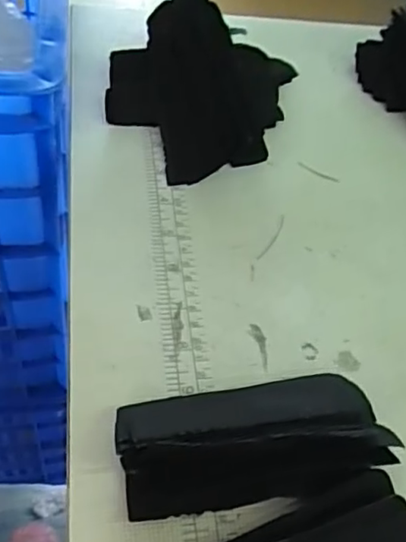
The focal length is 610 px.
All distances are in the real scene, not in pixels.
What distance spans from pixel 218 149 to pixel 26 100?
0.117m

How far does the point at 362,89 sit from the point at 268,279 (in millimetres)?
207

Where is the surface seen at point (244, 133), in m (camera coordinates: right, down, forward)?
(0.027, -0.088, 0.393)

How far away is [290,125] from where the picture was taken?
0.427 m

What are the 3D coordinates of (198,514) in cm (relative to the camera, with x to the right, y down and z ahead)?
(-0.2, 10.4, 25.5)

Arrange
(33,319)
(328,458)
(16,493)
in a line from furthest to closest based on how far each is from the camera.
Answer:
(33,319), (16,493), (328,458)

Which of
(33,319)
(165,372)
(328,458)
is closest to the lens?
(328,458)

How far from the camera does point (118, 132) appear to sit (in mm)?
407

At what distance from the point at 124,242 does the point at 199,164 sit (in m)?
0.074

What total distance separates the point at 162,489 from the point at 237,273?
0.441 ft

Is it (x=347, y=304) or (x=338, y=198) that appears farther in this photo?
(x=338, y=198)

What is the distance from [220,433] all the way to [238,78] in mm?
261

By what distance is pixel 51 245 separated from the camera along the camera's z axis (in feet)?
1.554

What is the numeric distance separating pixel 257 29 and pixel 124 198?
0.219 meters

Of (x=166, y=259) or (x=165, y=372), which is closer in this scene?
(x=165, y=372)

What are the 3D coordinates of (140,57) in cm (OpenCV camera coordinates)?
(-4.3, -14.7, 42.7)

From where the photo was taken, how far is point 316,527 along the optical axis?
9.48 inches

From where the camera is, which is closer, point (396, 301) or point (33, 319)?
point (396, 301)

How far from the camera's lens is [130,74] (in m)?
0.422

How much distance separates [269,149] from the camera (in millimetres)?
401

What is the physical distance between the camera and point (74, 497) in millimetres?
259

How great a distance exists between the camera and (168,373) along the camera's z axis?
0.979ft

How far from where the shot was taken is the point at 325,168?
0.405 meters
